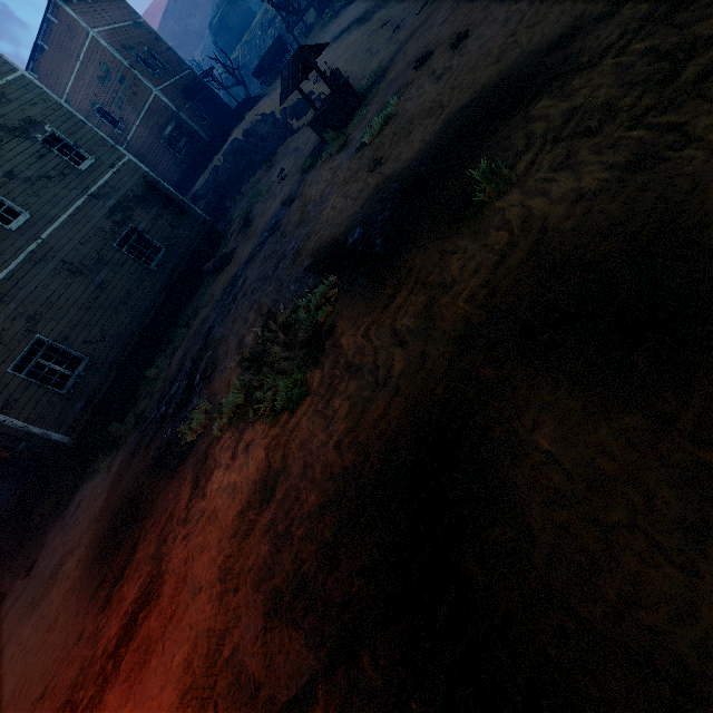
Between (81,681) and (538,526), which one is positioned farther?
(81,681)

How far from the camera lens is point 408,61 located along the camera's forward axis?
393 inches

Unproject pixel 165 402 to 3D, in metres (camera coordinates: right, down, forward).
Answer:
(-5.08, 1.23, 9.48)

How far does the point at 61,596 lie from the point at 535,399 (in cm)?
977

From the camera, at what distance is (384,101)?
949cm

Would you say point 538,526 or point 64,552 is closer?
point 538,526

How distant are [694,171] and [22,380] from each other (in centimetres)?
1503

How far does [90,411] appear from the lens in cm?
1162

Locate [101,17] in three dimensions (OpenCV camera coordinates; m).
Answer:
(-16.67, -22.21, 23.34)

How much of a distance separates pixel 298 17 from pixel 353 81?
54.8ft

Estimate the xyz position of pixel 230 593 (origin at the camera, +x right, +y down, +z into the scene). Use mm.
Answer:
(-1313, 2459, 3703)

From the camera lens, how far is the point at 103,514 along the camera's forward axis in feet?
27.0

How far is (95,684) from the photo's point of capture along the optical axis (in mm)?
4617

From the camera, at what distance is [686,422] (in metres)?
1.85

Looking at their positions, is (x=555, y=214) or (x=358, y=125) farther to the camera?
(x=358, y=125)

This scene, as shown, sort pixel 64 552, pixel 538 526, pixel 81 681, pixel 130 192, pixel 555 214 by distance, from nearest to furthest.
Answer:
pixel 538 526, pixel 555 214, pixel 81 681, pixel 64 552, pixel 130 192

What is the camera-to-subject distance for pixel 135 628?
466 cm

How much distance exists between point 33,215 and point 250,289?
935cm

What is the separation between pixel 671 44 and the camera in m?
3.29

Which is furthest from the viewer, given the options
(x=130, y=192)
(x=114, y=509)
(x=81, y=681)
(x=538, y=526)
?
(x=130, y=192)

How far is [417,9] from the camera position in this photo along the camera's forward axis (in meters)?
14.1

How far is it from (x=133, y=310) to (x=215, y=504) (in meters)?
11.8

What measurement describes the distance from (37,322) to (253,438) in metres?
11.1
